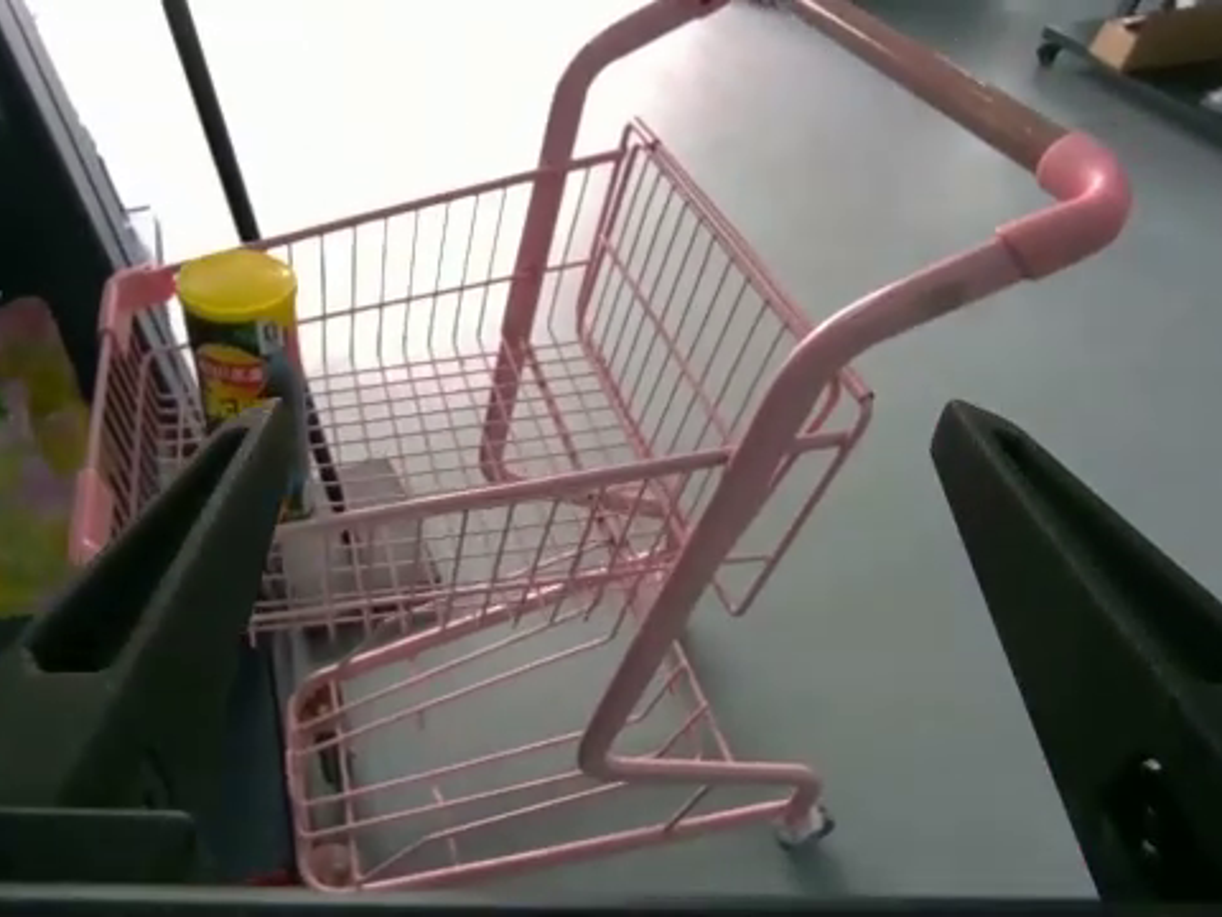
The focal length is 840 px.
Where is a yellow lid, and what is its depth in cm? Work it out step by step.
Pixel: (238, 284)
Edge pixels: (176, 281), (293, 291)
Size in pixels = √((293 − 176)² + (291 − 281)²) = 117 px
Real size ≈ 6.7 cm
Depth = focal length × real size ÷ size in pixels = 840 × 6.7 ÷ 117 = 48.1 cm
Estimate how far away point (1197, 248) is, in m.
2.023
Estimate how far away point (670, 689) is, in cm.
122.2
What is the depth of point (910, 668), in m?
1.272
